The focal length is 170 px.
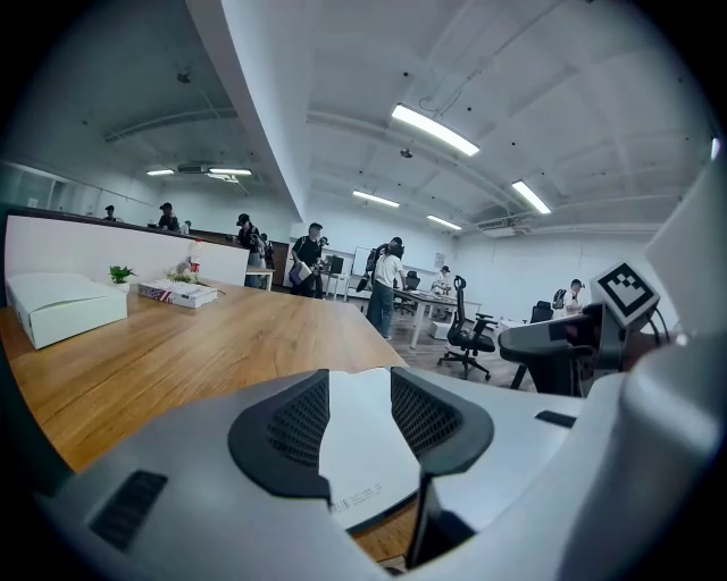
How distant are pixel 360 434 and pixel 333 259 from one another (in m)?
4.301

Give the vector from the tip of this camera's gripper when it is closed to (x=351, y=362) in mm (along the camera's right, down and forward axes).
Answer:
(-28, 109, 236)

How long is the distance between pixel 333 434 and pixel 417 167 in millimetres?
4347

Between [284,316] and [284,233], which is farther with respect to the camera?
[284,233]

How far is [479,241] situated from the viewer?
5.101 metres

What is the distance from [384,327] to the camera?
2618mm

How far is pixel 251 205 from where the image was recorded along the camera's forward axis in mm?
4178

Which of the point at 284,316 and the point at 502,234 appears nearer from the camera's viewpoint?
the point at 284,316

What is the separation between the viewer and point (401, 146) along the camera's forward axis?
2.577 metres

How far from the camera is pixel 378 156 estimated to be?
3.122 m

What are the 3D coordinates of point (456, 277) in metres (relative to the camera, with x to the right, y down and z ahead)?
(1.203, -0.110, 2.019)

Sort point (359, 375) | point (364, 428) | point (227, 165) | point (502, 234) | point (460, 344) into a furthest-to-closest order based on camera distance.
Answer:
point (502, 234) > point (227, 165) > point (460, 344) > point (359, 375) > point (364, 428)

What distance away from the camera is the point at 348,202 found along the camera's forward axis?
16.158 feet

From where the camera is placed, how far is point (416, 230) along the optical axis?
5533 mm

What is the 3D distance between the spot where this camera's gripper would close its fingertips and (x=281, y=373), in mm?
222

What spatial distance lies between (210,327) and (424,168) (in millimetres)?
4330

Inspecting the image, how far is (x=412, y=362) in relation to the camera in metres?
1.963

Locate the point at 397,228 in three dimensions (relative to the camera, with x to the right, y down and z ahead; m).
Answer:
(1.162, -1.872, 5.365)

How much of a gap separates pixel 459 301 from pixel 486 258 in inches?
166.75

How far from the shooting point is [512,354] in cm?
14.6

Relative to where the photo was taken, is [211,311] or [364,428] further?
[211,311]

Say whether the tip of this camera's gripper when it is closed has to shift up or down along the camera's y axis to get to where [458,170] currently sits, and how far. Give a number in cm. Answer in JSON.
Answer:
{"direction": "up", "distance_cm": 244.2}

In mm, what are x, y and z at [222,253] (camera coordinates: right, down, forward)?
(-1021, -239, 1051)

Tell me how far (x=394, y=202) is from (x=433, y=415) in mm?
4582

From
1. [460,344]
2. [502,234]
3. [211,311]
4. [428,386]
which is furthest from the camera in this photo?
[502,234]

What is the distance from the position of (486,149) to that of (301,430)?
3922 mm

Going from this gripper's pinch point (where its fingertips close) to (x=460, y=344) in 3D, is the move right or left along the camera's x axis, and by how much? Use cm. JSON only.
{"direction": "right", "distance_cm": 115.2}
